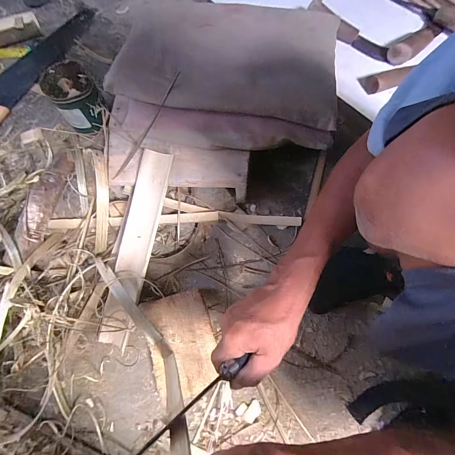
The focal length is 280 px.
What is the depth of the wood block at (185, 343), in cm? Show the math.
Edges: (167, 296), (188, 402)
True size ≈ 19.0 cm
Apparent size = √((188 - 167)² + (402 - 296)²) = 108 px
Distance from the camera = focal length × true size / apparent size = 280 × 19.0 / 108 = 49.3 cm
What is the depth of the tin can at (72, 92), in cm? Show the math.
Edges: (50, 67), (101, 128)
True size ≈ 17.3 cm
Apparent size = √((101 - 50)² + (128 - 67)²) = 80 px
Distance from the camera = focal length × true size / apparent size = 280 × 17.3 / 80 = 60.5 cm
